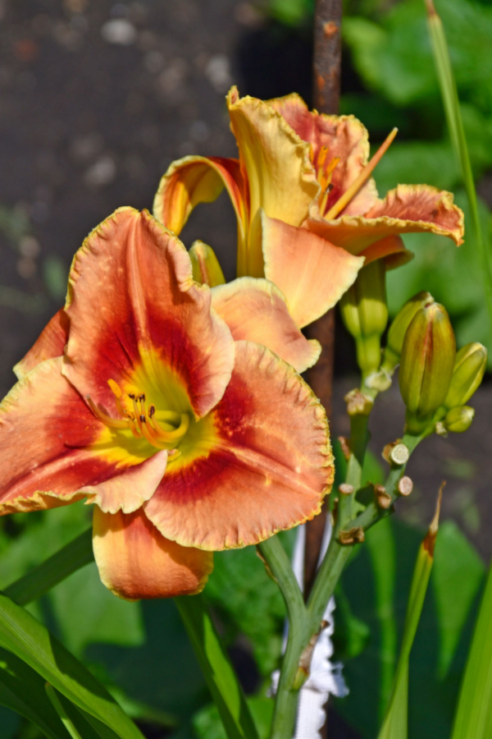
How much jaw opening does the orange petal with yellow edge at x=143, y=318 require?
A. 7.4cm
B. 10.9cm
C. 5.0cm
C
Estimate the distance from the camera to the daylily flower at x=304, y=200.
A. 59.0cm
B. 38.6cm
B
